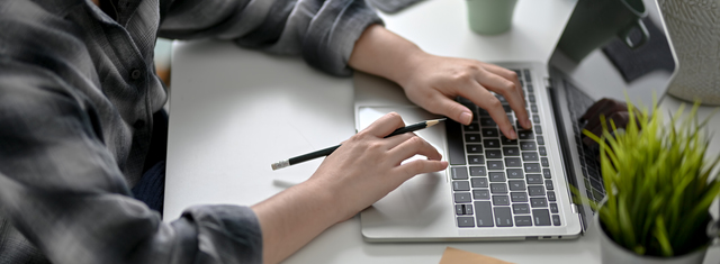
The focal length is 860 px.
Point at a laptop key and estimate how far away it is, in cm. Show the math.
Position in the image: (455, 143)
Edge pixels: (451, 120), (458, 164)
Size in the image = √((458 - 451)² + (164 - 120)²) = 45 px
Physical size ≈ 4.9 cm
Distance from the camera = focal length × physical size / size in the image = 860 × 4.9 / 45 = 93.6 cm
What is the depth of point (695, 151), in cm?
68.7
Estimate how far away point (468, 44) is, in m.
1.11
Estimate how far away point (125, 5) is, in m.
0.91
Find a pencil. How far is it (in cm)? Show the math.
Position in the image: (334, 147)
Edge pixels: (271, 165), (444, 118)
Size in the image = √((444 - 271)² + (165 - 118)²) = 179 px
Physical size ≈ 19.1 cm
Distance from the camera = focal length × physical size / size in the image = 860 × 19.1 / 179 = 91.8 cm
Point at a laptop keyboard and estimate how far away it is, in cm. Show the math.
Position in the image: (501, 170)
Edge pixels: (495, 94), (511, 226)
Size in the image = √((511 - 495)² + (226 - 94)²) = 133 px
Physical size ≈ 14.1 cm
Distance from the camera = focal length × physical size / size in the image = 860 × 14.1 / 133 = 91.2 cm
